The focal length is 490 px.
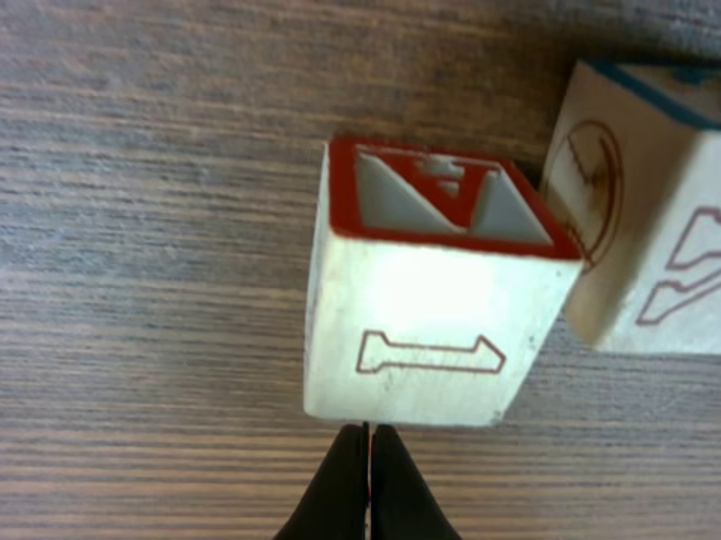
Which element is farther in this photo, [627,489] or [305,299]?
[627,489]

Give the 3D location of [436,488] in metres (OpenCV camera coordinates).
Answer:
(0.022, 0.062, 0.138)

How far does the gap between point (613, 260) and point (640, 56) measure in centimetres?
3.3

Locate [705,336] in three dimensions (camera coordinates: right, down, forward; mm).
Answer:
(45, 9, 62)

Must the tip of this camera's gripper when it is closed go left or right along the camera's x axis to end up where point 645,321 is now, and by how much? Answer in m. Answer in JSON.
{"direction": "right", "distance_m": 0.034}

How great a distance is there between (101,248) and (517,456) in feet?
0.366

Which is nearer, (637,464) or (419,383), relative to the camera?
(419,383)

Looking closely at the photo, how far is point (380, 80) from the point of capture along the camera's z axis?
0.227ft

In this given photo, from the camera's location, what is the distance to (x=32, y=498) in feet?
0.428

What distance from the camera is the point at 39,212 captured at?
8.0cm

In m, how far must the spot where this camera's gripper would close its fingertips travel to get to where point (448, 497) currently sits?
0.061

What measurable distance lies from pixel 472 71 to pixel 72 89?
56 millimetres

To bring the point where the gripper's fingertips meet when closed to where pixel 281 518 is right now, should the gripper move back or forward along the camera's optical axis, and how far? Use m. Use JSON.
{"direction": "forward", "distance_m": 0.049}

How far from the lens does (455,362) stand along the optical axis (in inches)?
2.40

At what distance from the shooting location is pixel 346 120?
73 mm

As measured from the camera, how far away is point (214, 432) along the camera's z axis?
117 millimetres

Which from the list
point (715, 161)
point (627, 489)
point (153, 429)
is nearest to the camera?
point (715, 161)

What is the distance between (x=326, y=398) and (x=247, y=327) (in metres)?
0.037

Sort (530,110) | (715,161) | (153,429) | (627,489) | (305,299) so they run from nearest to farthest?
1. (715,161)
2. (530,110)
3. (305,299)
4. (153,429)
5. (627,489)

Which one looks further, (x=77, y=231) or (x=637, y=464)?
(x=637, y=464)

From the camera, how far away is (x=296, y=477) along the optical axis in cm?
13.0

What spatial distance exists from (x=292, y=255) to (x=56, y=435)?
7.8 cm

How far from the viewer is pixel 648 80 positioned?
0.197 feet

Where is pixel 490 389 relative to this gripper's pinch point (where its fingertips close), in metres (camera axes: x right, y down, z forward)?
(0.016, -0.019, -0.030)

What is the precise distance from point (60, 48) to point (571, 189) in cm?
7.2

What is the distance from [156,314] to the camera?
94 millimetres

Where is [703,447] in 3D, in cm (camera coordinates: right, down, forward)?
(9.5, 4.9, 13.2)
